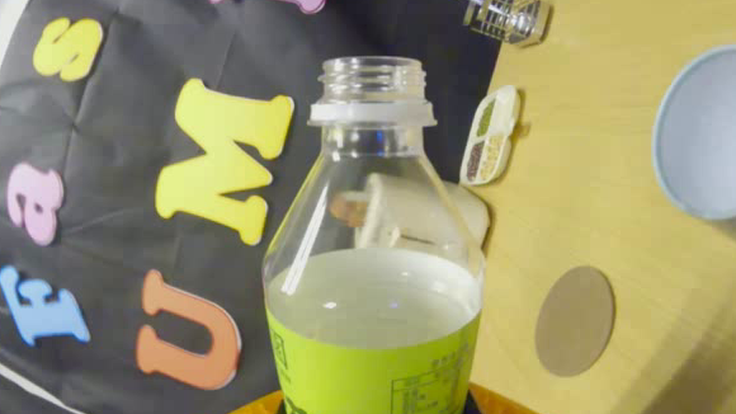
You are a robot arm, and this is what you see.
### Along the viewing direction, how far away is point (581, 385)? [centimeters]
23.5 cm.

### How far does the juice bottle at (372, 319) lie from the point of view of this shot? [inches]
3.4 in.

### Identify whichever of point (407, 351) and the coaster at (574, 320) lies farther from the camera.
The coaster at (574, 320).

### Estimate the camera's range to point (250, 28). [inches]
30.1 in.

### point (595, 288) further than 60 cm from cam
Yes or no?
No.

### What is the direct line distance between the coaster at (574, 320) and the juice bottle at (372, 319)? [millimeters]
265 mm.

